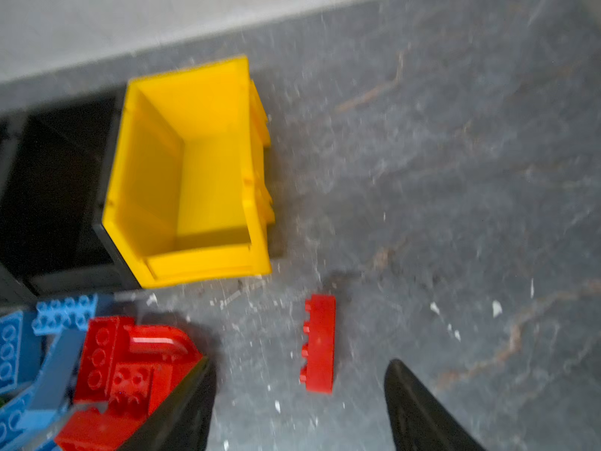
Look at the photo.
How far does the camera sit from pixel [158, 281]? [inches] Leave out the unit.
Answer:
8.8
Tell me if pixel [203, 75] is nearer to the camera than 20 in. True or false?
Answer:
true
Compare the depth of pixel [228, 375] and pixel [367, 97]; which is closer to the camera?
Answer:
pixel [228, 375]
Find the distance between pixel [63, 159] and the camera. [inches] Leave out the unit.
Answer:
11.0
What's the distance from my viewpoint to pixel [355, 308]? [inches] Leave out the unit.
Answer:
8.8
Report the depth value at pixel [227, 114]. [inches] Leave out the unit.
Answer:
10.8
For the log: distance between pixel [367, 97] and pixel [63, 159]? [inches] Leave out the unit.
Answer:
13.7
